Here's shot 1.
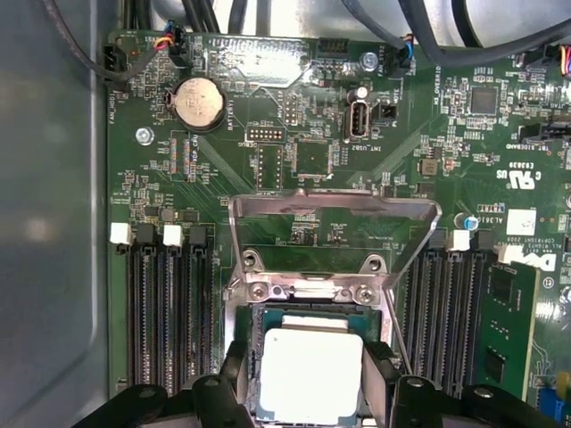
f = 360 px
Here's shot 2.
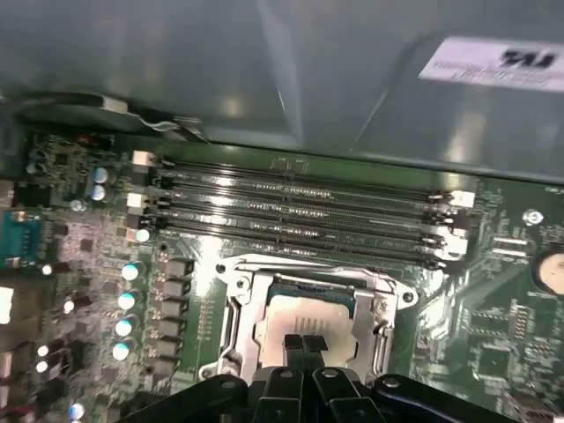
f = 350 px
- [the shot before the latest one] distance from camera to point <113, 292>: 15.7 centimetres
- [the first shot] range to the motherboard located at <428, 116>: 15.6 centimetres
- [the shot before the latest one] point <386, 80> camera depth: 15.4 centimetres
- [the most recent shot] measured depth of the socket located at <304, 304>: 17.1 centimetres
